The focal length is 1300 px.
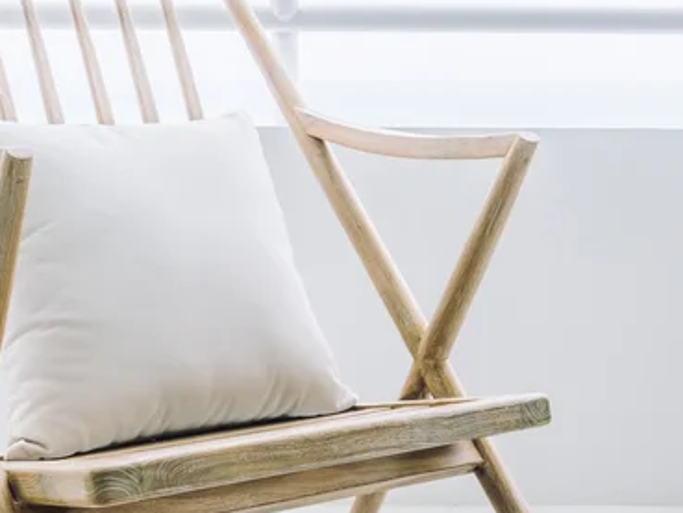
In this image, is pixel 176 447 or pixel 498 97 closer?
pixel 176 447

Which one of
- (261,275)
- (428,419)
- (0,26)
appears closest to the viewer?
(428,419)

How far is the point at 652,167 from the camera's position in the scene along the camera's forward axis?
1692 millimetres

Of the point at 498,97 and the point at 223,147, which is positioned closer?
the point at 223,147

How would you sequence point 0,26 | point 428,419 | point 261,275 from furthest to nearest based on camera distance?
point 0,26 > point 261,275 > point 428,419

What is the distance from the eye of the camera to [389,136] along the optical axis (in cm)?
119

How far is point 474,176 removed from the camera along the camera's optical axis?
5.50 ft

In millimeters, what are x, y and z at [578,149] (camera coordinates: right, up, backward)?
(304, 138, -1681)

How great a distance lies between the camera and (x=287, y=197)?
166 cm

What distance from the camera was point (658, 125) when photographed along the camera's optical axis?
5.64ft

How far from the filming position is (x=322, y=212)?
167 cm

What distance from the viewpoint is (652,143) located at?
5.55ft

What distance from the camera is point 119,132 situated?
46.3 inches

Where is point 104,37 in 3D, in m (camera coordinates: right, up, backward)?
(-0.34, 0.31, -1.82)

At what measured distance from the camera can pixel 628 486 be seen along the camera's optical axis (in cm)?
171

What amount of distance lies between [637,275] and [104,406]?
0.89 m

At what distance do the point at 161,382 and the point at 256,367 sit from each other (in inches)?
3.5

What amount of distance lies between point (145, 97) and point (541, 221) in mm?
571

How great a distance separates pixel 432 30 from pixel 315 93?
202 millimetres

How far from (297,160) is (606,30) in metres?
0.43

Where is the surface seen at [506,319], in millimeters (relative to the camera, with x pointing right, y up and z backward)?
(212, -81, -1690)

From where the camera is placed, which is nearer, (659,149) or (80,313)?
(80,313)

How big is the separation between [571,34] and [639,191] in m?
0.25
